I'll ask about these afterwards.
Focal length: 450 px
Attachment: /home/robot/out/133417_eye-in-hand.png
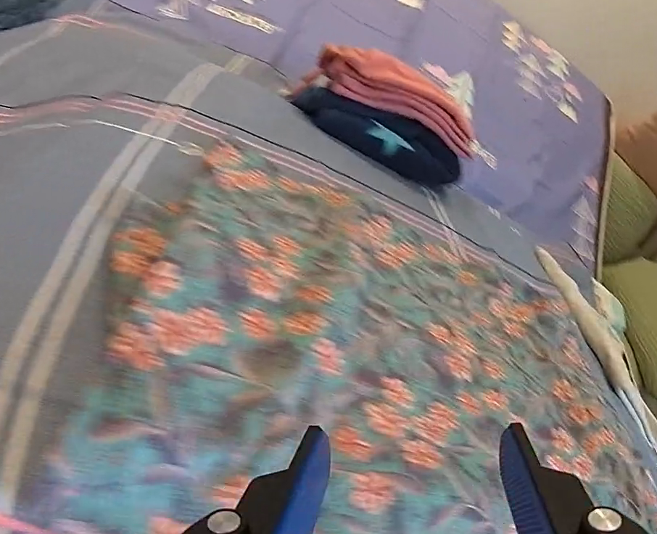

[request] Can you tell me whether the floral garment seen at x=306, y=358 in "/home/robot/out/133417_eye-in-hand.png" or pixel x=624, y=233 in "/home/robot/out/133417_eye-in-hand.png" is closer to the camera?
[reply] the floral garment seen at x=306, y=358 in "/home/robot/out/133417_eye-in-hand.png"
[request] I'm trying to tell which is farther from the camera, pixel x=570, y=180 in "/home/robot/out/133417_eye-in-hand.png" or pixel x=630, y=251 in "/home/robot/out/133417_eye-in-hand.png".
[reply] pixel x=630, y=251 in "/home/robot/out/133417_eye-in-hand.png"
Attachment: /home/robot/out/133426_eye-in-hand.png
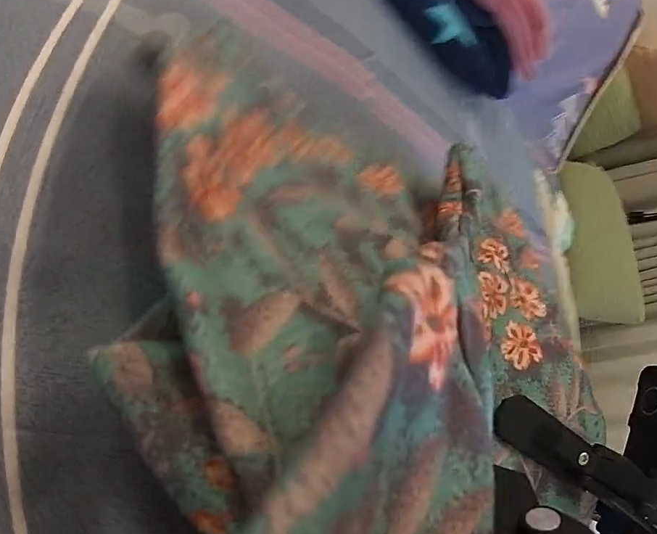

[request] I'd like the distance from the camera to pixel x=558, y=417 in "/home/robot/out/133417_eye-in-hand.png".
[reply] 30 cm
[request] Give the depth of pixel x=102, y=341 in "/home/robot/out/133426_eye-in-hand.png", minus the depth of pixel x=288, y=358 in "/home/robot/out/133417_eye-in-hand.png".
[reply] -12 cm
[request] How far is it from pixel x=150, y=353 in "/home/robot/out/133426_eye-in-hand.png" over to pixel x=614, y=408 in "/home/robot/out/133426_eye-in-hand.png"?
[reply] 152 cm
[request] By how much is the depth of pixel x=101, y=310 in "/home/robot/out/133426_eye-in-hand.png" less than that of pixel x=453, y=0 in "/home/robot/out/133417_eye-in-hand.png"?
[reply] 102 cm
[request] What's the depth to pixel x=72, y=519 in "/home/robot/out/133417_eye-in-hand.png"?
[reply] 11 cm
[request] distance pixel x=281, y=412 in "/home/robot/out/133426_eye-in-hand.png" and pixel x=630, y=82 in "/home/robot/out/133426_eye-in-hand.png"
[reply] 158 cm
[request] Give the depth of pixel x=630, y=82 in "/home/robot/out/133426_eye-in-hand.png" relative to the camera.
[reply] 114 cm
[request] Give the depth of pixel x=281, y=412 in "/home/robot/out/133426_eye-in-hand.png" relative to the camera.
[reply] 8 cm
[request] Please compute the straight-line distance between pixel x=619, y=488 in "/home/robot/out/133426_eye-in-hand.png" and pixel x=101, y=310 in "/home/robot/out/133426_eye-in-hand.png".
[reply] 18 cm
